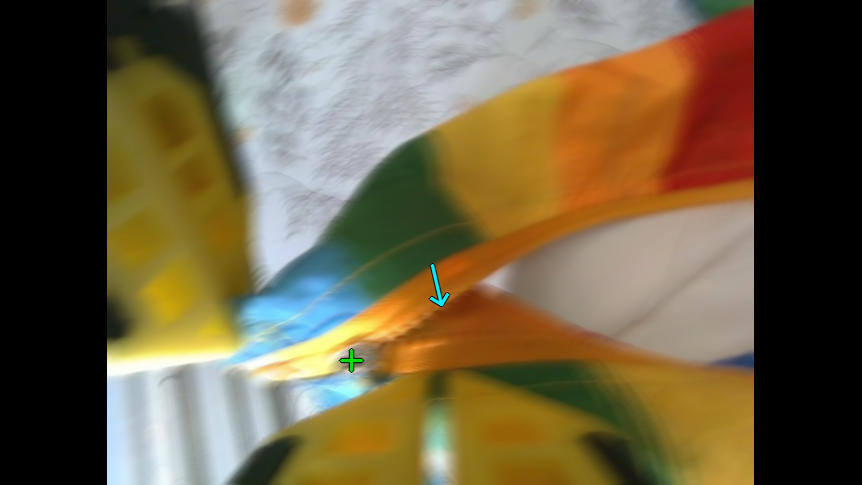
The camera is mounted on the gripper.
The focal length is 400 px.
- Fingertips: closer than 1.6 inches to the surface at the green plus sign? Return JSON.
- {"estimate": true}
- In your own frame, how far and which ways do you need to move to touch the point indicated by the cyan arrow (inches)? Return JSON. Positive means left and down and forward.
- {"left_in": 0.0, "down_in": -0.8, "forward_in": 0.3}
